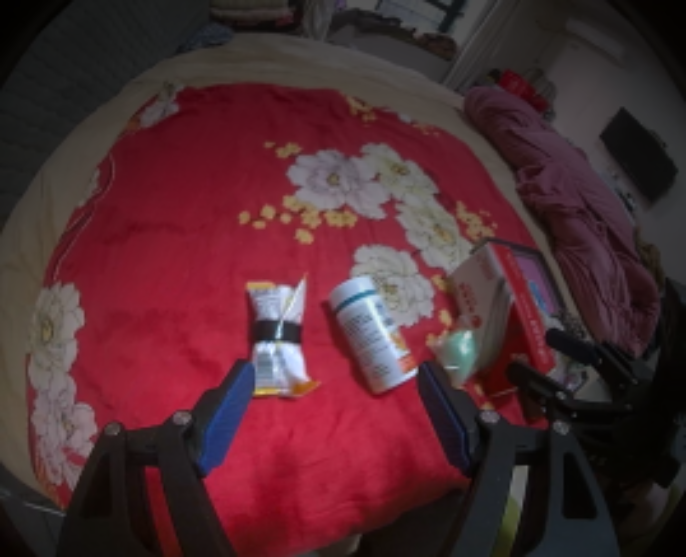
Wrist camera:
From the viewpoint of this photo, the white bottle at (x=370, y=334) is 0.235 meters away.
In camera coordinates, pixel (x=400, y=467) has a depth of 0.197 meters.
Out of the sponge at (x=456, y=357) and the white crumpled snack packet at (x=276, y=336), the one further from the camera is the sponge.
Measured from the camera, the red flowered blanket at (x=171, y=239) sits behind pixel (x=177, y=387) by 0.063 meters.
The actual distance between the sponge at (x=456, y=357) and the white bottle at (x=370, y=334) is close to 0.109 meters.
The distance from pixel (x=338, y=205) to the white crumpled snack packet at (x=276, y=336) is 0.217 meters.
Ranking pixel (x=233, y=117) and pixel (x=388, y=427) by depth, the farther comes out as pixel (x=233, y=117).
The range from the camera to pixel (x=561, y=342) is 0.170 meters.
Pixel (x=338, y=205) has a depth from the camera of 0.354 meters.
